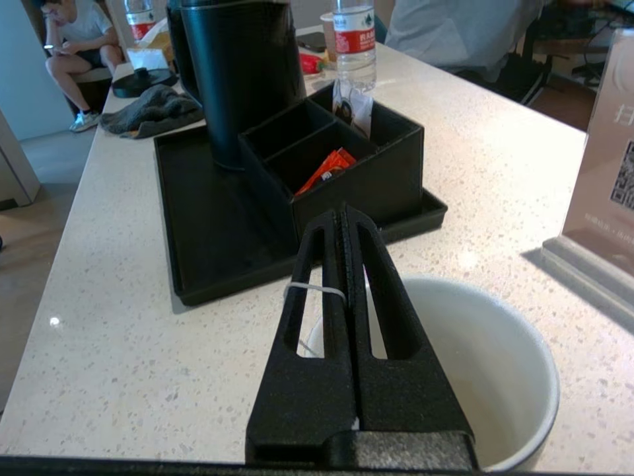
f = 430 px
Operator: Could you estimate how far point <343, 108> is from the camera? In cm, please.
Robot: About 42.5 cm from the camera.
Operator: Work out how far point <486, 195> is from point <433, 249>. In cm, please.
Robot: It comes to 9.9 cm.
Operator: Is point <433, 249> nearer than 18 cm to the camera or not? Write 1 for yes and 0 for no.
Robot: 0
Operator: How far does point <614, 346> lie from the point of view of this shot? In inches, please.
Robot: 10.6 in.
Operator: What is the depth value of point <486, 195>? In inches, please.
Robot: Somewhere near 16.3 in.
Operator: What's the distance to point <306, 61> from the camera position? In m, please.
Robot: Close to 0.791 m.
